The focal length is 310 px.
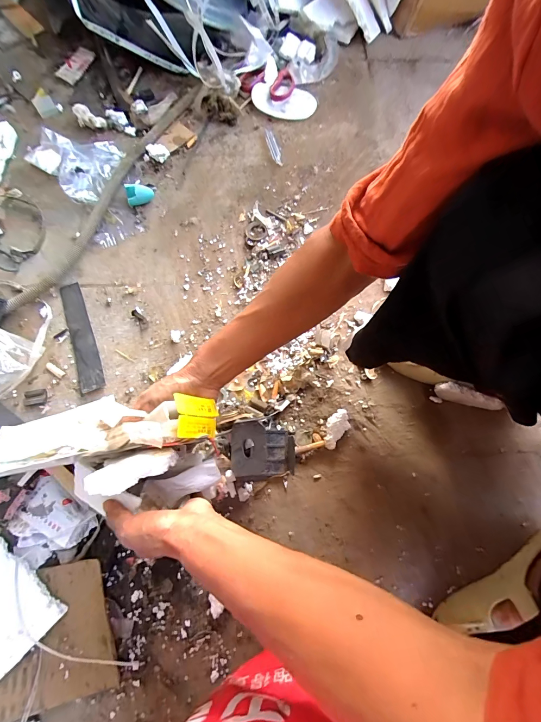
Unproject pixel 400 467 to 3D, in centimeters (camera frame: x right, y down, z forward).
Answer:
(19.9, 16.2, 47.7)

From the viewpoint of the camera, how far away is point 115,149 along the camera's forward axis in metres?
0.614

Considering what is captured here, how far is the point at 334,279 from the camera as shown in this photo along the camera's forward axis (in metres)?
0.320

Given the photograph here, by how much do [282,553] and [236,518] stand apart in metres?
0.220

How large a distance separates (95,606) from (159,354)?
13.73 inches

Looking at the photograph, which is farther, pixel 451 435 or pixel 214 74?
pixel 214 74

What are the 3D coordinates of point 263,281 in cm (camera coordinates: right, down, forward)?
(-1.2, -14.2, 56.1)

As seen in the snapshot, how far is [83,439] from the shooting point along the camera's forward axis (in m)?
0.455

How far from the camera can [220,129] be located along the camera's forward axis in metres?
0.661

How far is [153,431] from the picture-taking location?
29.0 centimetres

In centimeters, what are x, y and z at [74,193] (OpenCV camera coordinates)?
(-36.4, -30.9, 57.9)

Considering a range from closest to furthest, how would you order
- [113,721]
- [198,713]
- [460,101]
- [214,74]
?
[460,101] → [198,713] → [113,721] → [214,74]

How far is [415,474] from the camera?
47.3 cm

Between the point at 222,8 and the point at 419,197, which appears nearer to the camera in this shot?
the point at 419,197

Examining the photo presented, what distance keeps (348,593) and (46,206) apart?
0.762 m

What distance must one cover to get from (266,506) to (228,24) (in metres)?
0.992

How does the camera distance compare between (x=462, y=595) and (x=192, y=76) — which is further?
(x=192, y=76)

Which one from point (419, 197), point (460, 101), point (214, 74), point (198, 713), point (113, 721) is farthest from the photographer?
point (214, 74)

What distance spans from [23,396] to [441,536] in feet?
2.181

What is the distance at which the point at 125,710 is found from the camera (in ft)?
1.266

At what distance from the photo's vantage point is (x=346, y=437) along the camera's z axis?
488 millimetres

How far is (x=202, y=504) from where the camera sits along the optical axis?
0.319 metres

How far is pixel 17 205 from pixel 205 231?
1.178ft
